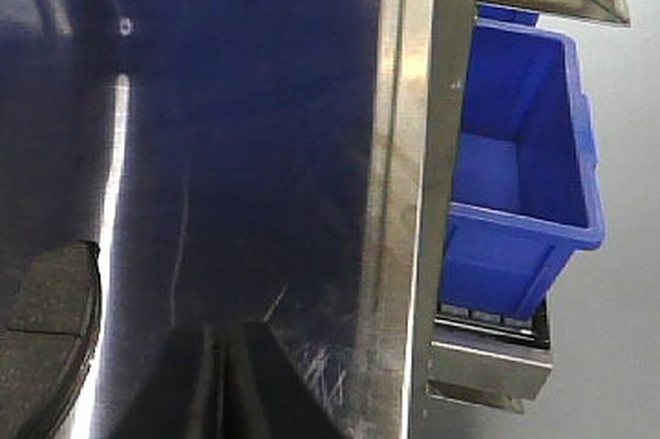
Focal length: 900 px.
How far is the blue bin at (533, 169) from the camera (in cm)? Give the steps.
Real size ≈ 36.8 cm
Edges: (515, 317), (551, 34)
Size in pixels = √((551 − 515)² + (317 − 34)²) = 285 px
Distance = focal length × real size / size in pixels = 900 × 36.8 / 285 = 116.2 cm
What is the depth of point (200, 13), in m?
0.55
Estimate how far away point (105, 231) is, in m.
0.42
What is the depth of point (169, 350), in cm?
10.4
